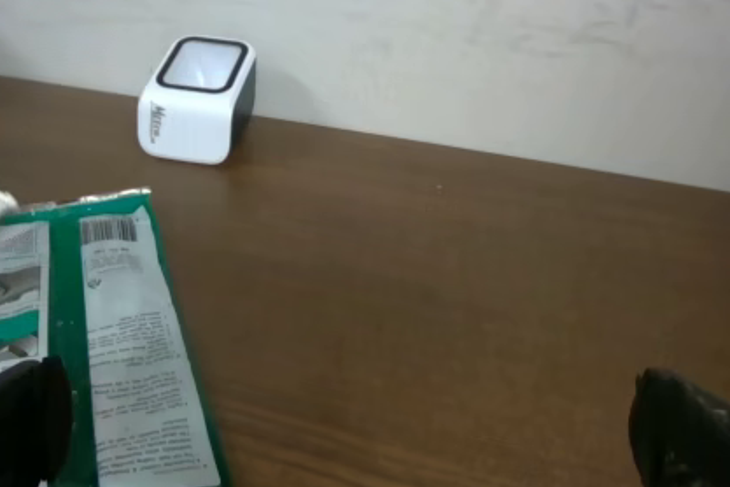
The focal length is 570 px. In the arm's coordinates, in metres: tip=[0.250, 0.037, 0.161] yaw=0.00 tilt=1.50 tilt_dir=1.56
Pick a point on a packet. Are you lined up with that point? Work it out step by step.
Packet: pixel (114, 367)
Spot straight below the gripper: below the image
Error right in the image ≈ -0.109 m
Error up in the image ≈ 0.155 m
Image right, in the arm's axes = (cos(yaw), sin(yaw)) = (cos(0.00), sin(0.00)) = (1.000, 0.000)
Image up, in the arm's axes = (-sin(yaw), cos(yaw)) = (0.000, 1.000)
Move = error right × image right + error up × image up = -0.109 × (1.000, 0.000) + 0.155 × (0.000, 1.000) = (-0.109, 0.155) m
Goal = tip + move = (0.250, 0.037) + (-0.109, 0.155) = (0.141, 0.192) m
Distance to move = √((-0.109)² + 0.155²) = 0.189 m
Lined up (within 0.02 m)? 0.189 ≥ 0.02, so no
